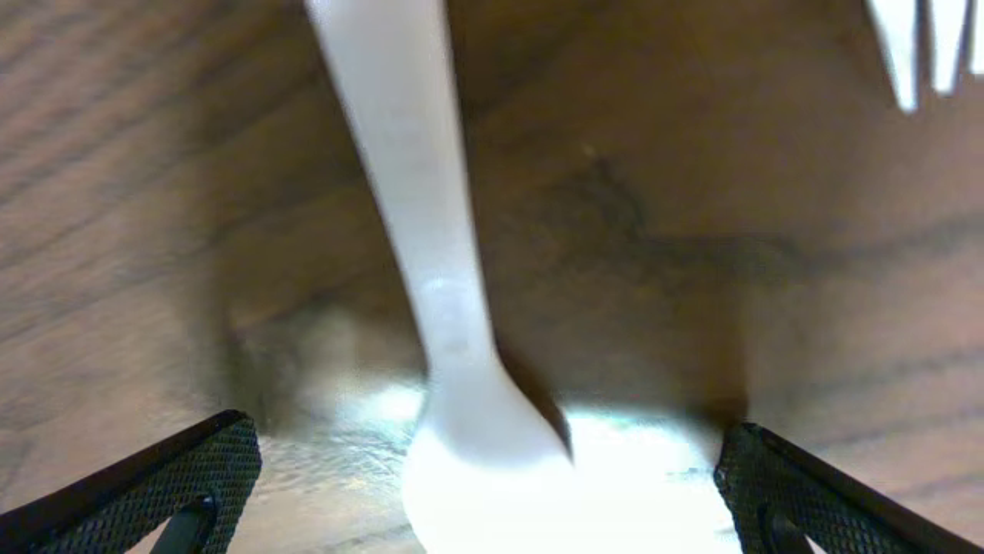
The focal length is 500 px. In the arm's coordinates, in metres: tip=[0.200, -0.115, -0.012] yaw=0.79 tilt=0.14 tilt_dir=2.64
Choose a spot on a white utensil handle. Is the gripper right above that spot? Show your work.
White utensil handle: at (380, 36)
Going straight down, the gripper lands at: (487, 443)
Gap right in the picture ≈ -0.017 m
Gap up in the picture ≈ 0.074 m
Picture right, in the arm's axes = (cos(yaw), sin(yaw)) = (cos(0.79), sin(0.79)) = (0.704, 0.710)
Picture up, in the arm's axes = (-sin(yaw), cos(yaw)) = (-0.710, 0.704)
Move = gap right × picture right + gap up × picture up = -0.017 × (0.704, 0.710) + 0.074 × (-0.710, 0.704) = (-0.065, 0.040) m
New position = tip + move = (0.200, -0.115) + (-0.065, 0.040) = (0.135, -0.075) m
Length of the move = √((-0.065)² + 0.040²) = 0.076 m
Lined up (within 0.02 m)? 0.076 ≥ 0.02, so no
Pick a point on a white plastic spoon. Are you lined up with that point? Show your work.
White plastic spoon: at (486, 471)
Going straight down, the gripper lands at: (487, 443)
Gap right in the picture ≈ 0.000 m
Gap up in the picture ≈ -0.007 m
Picture right, in the arm's axes = (cos(yaw), sin(yaw)) = (cos(0.79), sin(0.79)) = (0.704, 0.710)
Picture up, in the arm's axes = (-sin(yaw), cos(yaw)) = (-0.710, 0.704)
Move = gap right × picture right + gap up × picture up = 0.000 × (0.704, 0.710) + (-0.007) × (-0.710, 0.704) = (0.005, -0.005) m
New position = tip + move = (0.200, -0.115) + (0.005, -0.005) = (0.205, -0.120) m
Length of the move = √(0.005² + (-0.005)²) = 0.007 m
Lined up (within 0.02 m)? 0.007 < 0.02, so yes
